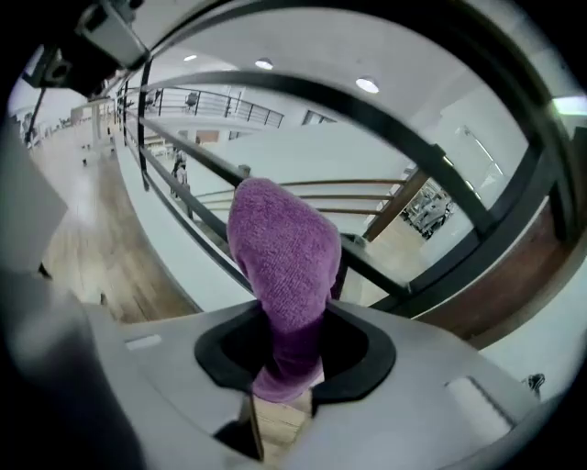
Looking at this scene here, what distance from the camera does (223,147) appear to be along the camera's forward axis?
2071mm

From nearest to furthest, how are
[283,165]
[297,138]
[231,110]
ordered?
1. [297,138]
2. [283,165]
3. [231,110]

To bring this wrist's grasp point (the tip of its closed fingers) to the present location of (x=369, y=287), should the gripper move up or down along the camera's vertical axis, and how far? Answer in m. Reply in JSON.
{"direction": "down", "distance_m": 0.420}

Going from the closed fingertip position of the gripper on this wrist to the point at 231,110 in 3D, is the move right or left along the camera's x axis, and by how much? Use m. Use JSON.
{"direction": "left", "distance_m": 2.593}

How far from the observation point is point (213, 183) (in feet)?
8.346

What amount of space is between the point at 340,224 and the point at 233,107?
20.678ft

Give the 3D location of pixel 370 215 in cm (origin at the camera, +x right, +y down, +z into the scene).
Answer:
(85.3, -16.6, 147.0)

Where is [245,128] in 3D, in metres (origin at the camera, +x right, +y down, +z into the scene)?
(-2.229, -4.495, 5.097)

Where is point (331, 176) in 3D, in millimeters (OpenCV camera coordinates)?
(411, -610, 1505)

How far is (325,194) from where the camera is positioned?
1608mm

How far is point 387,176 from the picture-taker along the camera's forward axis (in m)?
1.235

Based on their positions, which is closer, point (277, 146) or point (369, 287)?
point (369, 287)

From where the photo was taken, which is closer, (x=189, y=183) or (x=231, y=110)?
(x=189, y=183)

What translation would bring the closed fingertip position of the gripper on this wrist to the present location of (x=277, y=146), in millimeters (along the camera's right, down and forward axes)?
(-235, -1151, 1545)

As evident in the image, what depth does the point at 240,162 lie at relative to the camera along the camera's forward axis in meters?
2.019

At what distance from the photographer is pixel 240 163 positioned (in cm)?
203.5

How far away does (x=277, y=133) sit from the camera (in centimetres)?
157.9

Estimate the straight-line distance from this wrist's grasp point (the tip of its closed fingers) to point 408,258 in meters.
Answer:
2.359

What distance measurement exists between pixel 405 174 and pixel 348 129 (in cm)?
76.7

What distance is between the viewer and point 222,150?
6.895 ft

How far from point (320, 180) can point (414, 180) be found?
999 millimetres

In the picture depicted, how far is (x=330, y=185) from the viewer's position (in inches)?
60.66

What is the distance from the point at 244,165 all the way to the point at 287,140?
0.812m

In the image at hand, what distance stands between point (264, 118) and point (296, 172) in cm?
662.2

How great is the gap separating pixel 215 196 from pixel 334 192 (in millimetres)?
2408

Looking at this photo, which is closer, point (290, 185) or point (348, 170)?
point (348, 170)

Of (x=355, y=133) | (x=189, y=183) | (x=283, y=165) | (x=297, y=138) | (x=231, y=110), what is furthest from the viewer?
(x=231, y=110)
